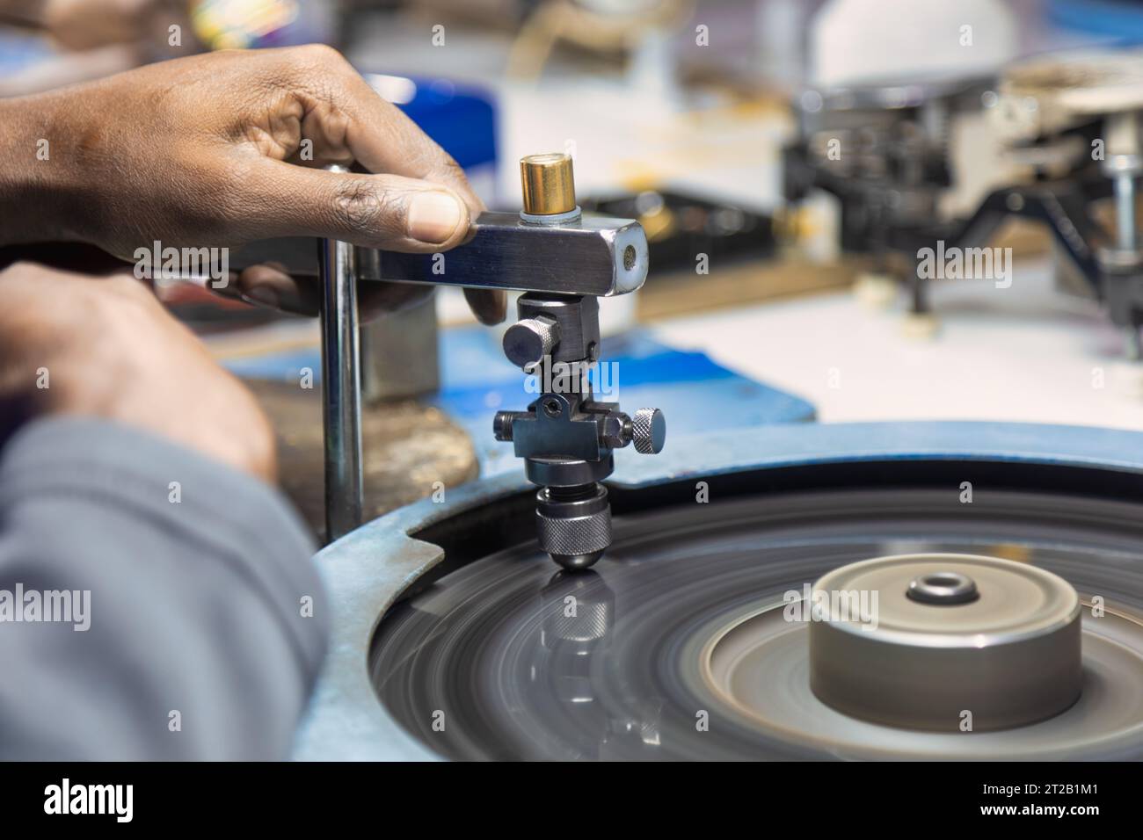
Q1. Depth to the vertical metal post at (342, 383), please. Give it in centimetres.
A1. 76.5 centimetres

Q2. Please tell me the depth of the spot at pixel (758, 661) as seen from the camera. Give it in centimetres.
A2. 72.3 centimetres

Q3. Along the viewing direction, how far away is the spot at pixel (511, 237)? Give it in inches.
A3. 27.8 inches

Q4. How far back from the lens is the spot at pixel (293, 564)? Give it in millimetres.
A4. 542 millimetres

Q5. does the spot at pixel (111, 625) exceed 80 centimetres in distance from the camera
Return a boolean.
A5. False

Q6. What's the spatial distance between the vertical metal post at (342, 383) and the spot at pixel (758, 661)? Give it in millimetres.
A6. 170 millimetres

